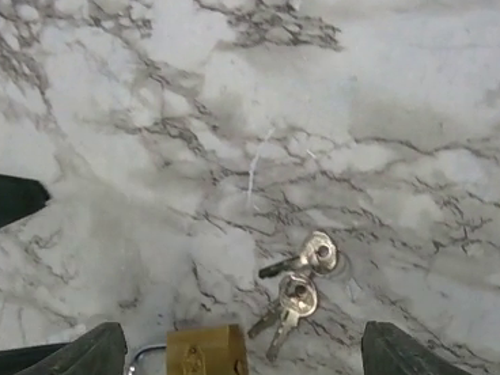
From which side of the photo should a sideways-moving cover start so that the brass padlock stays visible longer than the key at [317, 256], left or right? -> right
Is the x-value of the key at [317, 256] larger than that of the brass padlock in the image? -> yes
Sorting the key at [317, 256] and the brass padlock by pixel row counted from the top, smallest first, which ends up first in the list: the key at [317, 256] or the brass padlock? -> the key
